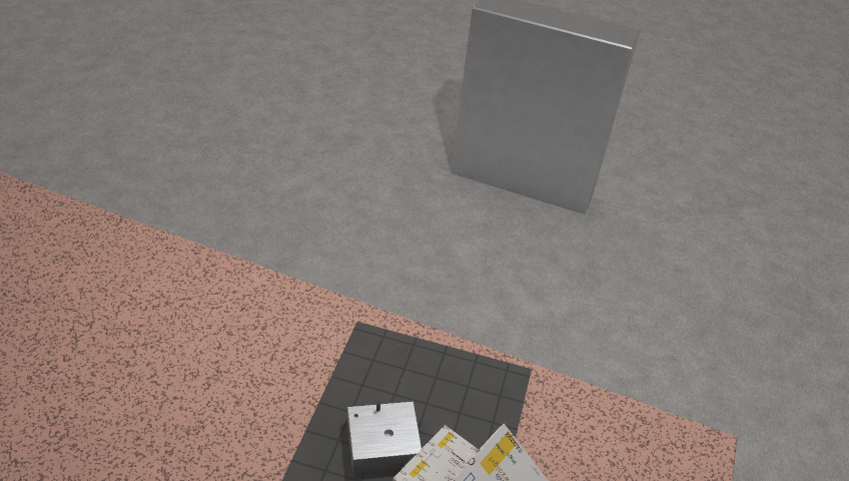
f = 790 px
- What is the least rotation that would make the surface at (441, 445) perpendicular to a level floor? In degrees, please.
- 90°
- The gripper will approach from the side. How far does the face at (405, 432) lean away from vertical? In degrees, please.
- 90°
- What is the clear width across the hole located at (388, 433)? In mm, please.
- 12 mm
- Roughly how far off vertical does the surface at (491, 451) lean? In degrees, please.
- 58°
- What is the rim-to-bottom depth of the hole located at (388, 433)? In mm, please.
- 7 mm
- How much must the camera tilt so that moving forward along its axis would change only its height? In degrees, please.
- 47°
